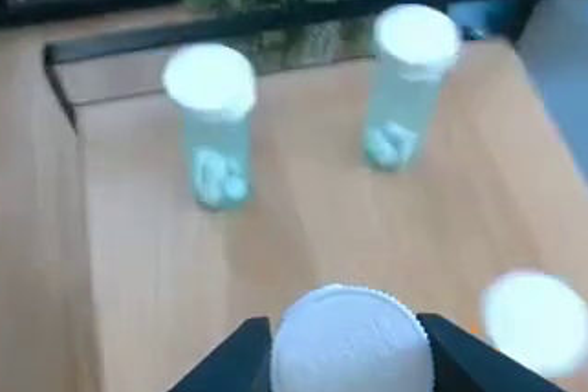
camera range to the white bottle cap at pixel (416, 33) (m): 0.189
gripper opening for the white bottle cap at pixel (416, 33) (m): 0.027
